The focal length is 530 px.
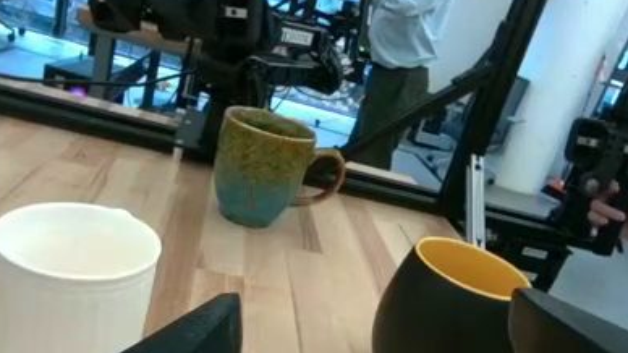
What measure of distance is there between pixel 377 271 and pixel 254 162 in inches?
7.09

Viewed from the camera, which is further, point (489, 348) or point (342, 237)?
point (342, 237)

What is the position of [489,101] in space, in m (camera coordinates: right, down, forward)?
(0.265, -0.112, 0.795)

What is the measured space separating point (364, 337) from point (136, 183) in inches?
13.06

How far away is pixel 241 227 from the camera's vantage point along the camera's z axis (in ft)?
1.92

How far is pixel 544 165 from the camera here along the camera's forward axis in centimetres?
409.5

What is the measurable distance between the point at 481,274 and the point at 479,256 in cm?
1.4

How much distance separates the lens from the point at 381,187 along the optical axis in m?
0.82

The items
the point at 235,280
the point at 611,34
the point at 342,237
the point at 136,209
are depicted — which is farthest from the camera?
the point at 611,34

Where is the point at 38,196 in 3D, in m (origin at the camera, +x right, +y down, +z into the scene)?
(-0.272, 0.021, 0.520)

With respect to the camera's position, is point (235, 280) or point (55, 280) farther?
point (235, 280)

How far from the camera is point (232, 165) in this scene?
566 mm

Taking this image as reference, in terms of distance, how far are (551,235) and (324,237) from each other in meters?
0.44

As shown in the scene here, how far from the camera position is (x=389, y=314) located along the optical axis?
37.4cm

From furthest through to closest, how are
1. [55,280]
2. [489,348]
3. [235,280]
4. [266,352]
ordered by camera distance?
[235,280], [266,352], [489,348], [55,280]

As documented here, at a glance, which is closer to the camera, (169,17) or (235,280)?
(235,280)

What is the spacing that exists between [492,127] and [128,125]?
0.54 metres

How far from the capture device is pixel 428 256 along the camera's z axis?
0.39m

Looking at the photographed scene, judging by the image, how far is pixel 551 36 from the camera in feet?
12.63

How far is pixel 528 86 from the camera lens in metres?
3.97

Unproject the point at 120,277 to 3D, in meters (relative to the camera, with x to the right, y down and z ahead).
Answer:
(-0.099, 0.052, 0.266)

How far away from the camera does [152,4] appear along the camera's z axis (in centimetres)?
55.2

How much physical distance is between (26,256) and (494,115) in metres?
0.68
